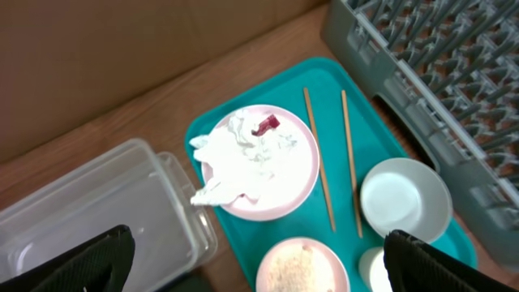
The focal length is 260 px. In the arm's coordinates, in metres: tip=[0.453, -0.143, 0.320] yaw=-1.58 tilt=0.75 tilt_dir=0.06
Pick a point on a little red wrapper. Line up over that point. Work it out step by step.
Little red wrapper: at (265, 125)
Going straight down, the gripper lands at: (272, 229)
Error right in the image ~ -0.010 m
Error up in the image ~ 0.156 m
Image right, in the arm's axes = (cos(yaw), sin(yaw)) = (cos(-1.58), sin(-1.58)) = (-0.009, -1.000)
Image up, in the arm's axes = (-sin(yaw), cos(yaw)) = (1.000, -0.009)
Move = error right * image right + error up * image up = -0.010 * (-0.009, -1.000) + 0.156 * (1.000, -0.009) = (0.156, 0.009) m
New position = tip + move = (0.453, -0.143) + (0.156, 0.009) = (0.609, -0.134) m
Distance to move = sqrt(0.156**2 + 0.009**2) = 0.156 m
Lined up already (within 0.02 m)? 0.156 >= 0.02, so no
